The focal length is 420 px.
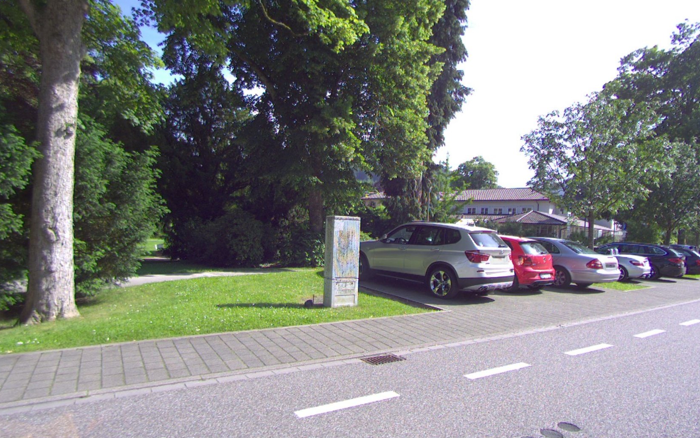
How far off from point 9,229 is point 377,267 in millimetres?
7721

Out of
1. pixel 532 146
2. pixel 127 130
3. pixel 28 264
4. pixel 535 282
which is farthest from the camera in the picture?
pixel 127 130

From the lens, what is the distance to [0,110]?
6.43 m

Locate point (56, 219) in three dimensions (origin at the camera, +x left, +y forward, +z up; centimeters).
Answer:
(468, 648, 0)

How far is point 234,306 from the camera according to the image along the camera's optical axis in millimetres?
7149

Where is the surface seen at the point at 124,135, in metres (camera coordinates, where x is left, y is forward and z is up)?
(12.19, 22.21, 4.29)

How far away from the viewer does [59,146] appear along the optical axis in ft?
21.5

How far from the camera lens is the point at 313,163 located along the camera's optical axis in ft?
64.4

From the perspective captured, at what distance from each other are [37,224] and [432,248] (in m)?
7.58

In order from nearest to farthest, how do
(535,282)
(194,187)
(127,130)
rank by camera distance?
(535,282) < (127,130) < (194,187)

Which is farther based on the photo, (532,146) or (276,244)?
(276,244)

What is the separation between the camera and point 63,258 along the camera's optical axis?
21.6 ft

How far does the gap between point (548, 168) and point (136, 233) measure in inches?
566

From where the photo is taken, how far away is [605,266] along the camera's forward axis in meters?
12.4

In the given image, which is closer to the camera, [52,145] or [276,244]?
[52,145]

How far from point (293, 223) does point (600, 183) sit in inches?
568

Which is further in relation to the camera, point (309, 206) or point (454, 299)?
point (309, 206)

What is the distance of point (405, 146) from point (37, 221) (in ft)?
47.5

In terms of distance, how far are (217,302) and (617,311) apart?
816 centimetres

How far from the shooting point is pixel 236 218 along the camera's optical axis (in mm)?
18824

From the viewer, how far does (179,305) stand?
7.19 metres

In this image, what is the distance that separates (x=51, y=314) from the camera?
6.32m

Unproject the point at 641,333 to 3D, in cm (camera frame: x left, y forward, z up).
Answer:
(-463, 677, -176)
